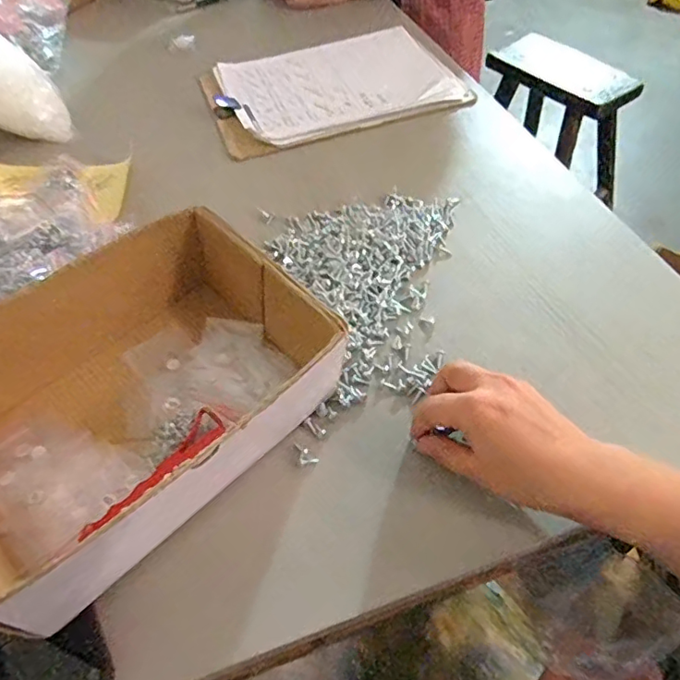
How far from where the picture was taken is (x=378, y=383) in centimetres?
44.1

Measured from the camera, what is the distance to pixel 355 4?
940 mm

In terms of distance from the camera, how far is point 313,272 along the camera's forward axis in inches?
19.77

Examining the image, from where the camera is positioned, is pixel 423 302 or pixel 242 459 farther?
pixel 423 302

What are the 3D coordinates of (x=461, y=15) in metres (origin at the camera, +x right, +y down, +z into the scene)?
(0.223, -0.595, 1.001)

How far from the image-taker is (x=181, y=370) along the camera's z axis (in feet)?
1.420

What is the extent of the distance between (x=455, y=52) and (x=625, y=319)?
782 mm

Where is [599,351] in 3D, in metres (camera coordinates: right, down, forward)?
(0.215, 0.010, 0.449)

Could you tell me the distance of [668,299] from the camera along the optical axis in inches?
18.63

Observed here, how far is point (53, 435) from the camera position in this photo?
1.300 feet

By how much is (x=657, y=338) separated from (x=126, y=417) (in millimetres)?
431

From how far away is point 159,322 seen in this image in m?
0.449

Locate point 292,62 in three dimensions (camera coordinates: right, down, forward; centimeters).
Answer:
(-6.8, -39.8, 78.6)

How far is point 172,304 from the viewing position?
0.448 m

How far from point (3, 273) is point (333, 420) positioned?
0.317 m

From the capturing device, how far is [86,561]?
348 mm

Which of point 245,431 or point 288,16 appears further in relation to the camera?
point 288,16

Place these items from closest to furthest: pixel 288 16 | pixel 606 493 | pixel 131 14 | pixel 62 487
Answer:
1. pixel 606 493
2. pixel 62 487
3. pixel 288 16
4. pixel 131 14

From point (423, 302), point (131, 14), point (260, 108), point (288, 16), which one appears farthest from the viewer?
point (131, 14)

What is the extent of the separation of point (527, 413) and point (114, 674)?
11.67 inches

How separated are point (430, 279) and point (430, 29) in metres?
0.712

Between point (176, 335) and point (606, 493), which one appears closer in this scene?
point (606, 493)

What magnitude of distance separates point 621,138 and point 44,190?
92.75 inches
